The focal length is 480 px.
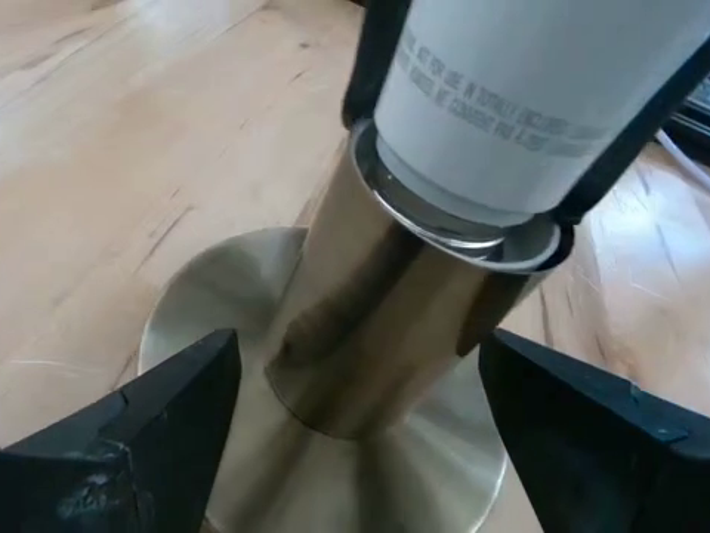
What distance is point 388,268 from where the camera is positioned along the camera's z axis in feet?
0.260

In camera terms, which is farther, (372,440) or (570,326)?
(570,326)

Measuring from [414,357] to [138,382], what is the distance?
4.9 centimetres

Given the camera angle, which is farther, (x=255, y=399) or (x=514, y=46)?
(x=255, y=399)

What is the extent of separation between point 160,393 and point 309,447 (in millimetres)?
49

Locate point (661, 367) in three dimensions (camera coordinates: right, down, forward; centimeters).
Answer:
(10.0, 3.3, 16.5)

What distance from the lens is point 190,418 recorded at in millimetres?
79

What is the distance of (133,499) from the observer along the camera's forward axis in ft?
0.202

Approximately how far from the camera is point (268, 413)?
0.364 ft

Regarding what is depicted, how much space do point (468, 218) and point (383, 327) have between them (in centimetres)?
2.5

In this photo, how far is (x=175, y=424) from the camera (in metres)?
0.073

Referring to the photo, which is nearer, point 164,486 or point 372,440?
point 164,486

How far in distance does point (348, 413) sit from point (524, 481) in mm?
37

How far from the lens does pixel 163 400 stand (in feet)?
0.227

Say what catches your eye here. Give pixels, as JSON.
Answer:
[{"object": "brass socket", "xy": [348, 370]}]

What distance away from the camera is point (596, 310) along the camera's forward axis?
6.79 inches

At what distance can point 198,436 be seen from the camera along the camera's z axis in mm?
86

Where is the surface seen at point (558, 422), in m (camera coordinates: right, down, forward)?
(0.033, 0.026, 0.081)
